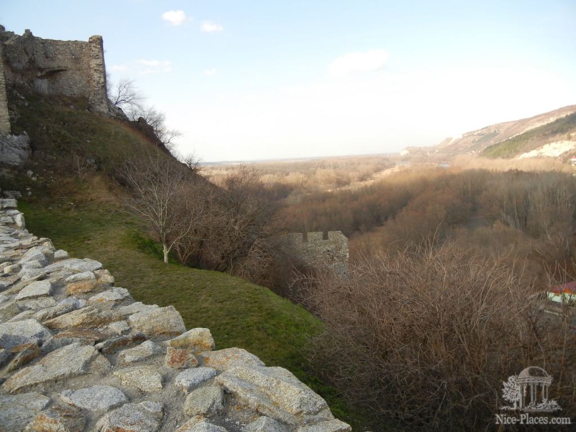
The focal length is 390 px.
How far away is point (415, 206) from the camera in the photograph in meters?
38.3

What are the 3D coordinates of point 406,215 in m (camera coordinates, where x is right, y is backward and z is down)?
(10.91, -35.50, -0.03)

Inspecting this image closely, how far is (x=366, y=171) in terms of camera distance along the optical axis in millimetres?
74812

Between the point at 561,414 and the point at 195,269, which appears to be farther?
the point at 195,269

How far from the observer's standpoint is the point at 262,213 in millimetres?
15023

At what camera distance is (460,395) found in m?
3.12

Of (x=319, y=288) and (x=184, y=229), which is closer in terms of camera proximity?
(x=319, y=288)

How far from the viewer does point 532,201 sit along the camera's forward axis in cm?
3020

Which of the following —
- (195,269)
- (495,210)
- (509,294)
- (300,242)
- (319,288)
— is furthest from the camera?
(495,210)

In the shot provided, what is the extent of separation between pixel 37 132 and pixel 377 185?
40291 mm

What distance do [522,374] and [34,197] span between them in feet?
40.5

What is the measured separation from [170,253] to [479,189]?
119 ft

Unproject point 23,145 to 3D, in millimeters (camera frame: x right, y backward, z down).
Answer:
(-8437, -12367, -2237)

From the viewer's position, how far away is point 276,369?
8.42ft

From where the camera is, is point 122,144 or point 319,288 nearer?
point 319,288

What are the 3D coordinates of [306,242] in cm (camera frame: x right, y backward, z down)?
(98, -2014, 139)

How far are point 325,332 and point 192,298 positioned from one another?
252cm

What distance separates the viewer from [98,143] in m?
15.4

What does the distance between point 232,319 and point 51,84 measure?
1651 centimetres

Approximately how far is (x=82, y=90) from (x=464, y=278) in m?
18.9

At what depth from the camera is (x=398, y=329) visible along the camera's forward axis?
11.4ft

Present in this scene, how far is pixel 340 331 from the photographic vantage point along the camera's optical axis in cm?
420

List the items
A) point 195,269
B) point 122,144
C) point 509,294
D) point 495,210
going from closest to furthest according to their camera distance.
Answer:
point 509,294 < point 195,269 < point 122,144 < point 495,210
